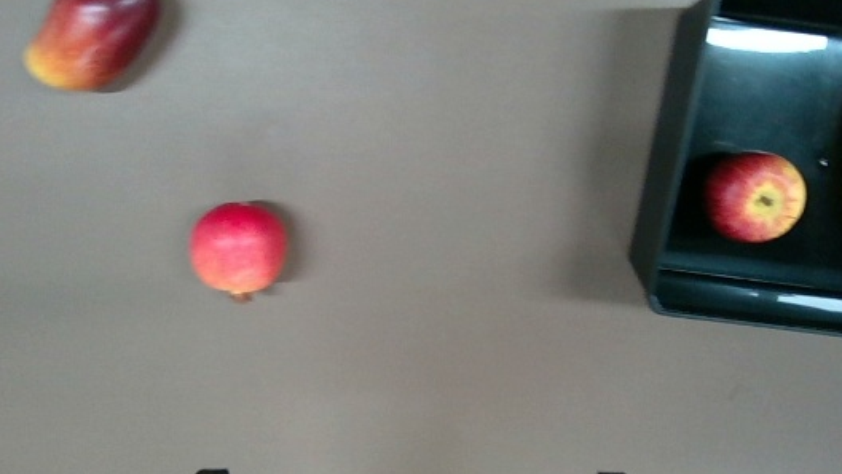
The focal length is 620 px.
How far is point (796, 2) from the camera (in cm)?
44.9
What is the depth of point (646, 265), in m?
0.49
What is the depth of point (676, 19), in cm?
50.5
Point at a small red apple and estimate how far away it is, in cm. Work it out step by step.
Pixel: (756, 192)
Endpoints: (755, 152), (755, 241)
Span in pixels = 241 - 152 = 89 px
Physical span ≈ 7.0 cm
Distance = focal length × physical span / span in pixels = 620 × 7.0 / 89 = 48.8 cm
